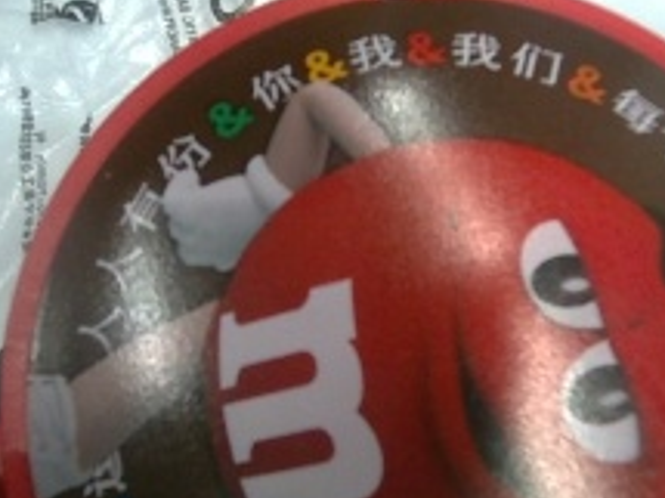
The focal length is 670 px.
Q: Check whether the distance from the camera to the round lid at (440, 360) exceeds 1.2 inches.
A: yes
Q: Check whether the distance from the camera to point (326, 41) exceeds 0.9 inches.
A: yes
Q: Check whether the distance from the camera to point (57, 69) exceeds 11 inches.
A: no
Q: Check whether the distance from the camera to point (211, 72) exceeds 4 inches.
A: no
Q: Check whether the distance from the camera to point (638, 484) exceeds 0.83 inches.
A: yes
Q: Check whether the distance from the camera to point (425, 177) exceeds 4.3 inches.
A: no
